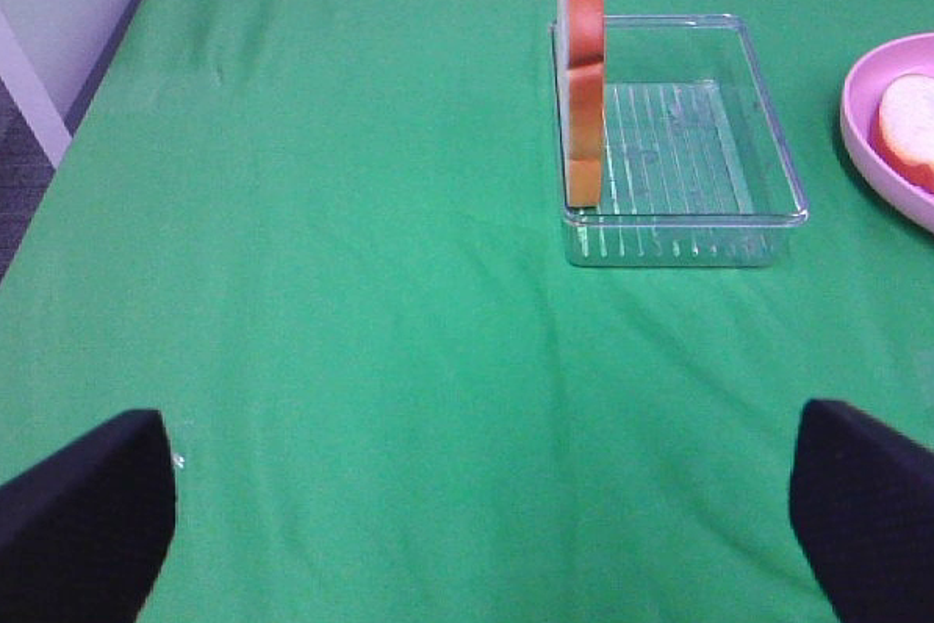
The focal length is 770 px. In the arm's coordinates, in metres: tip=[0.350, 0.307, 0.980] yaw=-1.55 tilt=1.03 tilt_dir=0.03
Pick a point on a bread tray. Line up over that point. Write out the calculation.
Bread tray: at (690, 149)
Where the gripper would land: below the image
Offset right in the image ≈ 0.145 m
Offset up in the image ≈ 0.330 m
Image right, in the arm's axes = (cos(yaw), sin(yaw)) = (cos(-1.55), sin(-1.55)) = (0.021, -1.000)
Image up, in the arm's axes = (-sin(yaw), cos(yaw)) = (1.000, 0.021)
Move = offset right × image right + offset up × image up = 0.145 × (0.021, -1.000) + 0.330 × (1.000, 0.021) = (0.333, -0.138) m
New position = tip + move = (0.350, 0.307) + (0.333, -0.138) = (0.683, 0.169) m
Distance to move = √(0.333² + (-0.138)²) = 0.360 m
Lined up to begin with (within 0.02 m)? 0.360 ≥ 0.02, so no
